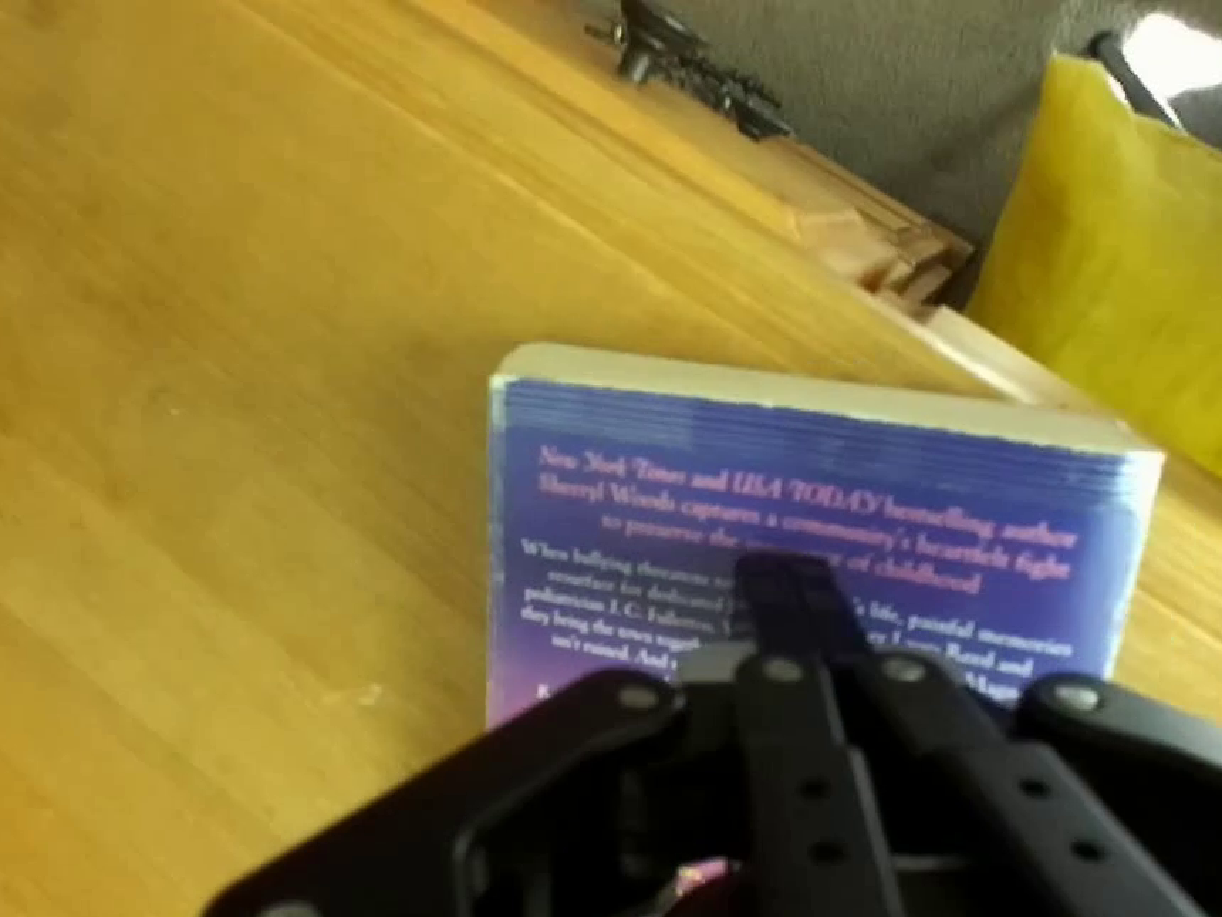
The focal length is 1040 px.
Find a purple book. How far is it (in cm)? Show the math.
Pixel: (968, 502)
Edges: (491, 533), (1145, 537)
Apparent size = √((1145 − 491)² + (537 − 533)²) = 654 px
True size ≈ 10.5 cm
Distance = focal length × true size / apparent size = 1040 × 10.5 / 654 = 16.7 cm
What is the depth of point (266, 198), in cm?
22.1
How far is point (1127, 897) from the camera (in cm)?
8.1
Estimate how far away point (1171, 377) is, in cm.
38.3
